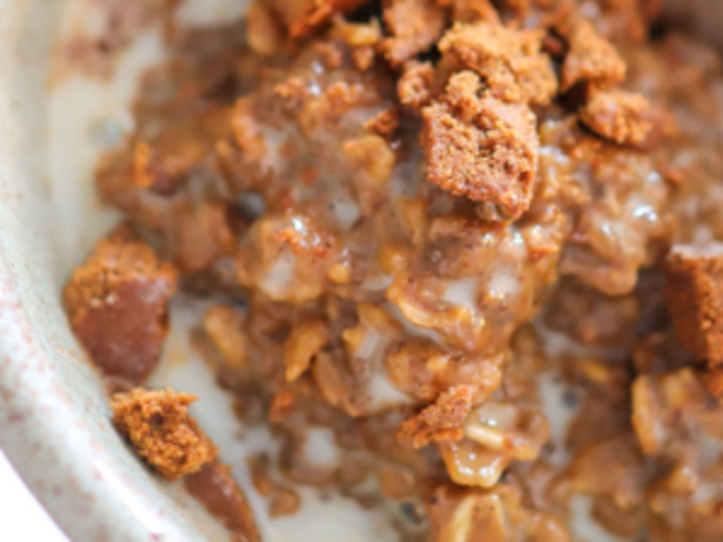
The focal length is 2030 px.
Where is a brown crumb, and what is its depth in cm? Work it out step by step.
Pixel: (122, 306)
Endpoints: (122, 226), (126, 381)
Size in pixels = sqrt((126 - 122)**2 + (381 - 226)**2) = 155 px
Real size ~ 1.6 cm
Distance from the camera = focal length * real size / size in pixels = 2030 * 1.6 / 155 = 21.0 cm
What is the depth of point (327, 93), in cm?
20.8
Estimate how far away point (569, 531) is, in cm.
21.5
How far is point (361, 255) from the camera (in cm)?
20.5
